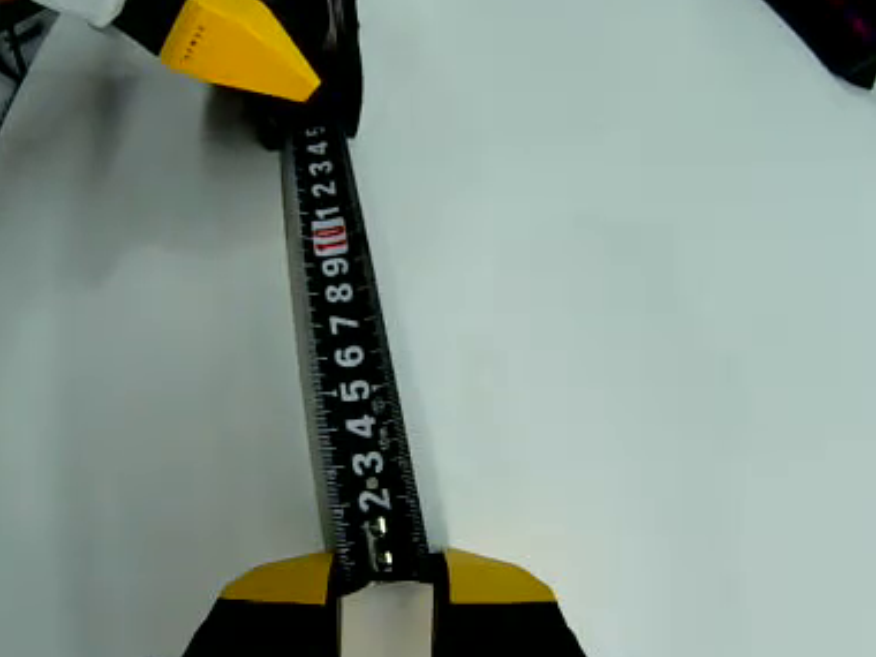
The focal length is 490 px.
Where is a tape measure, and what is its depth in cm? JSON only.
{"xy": [360, 439], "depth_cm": 11.9}
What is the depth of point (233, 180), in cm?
18.0
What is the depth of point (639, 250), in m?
0.162
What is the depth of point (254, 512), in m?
0.133
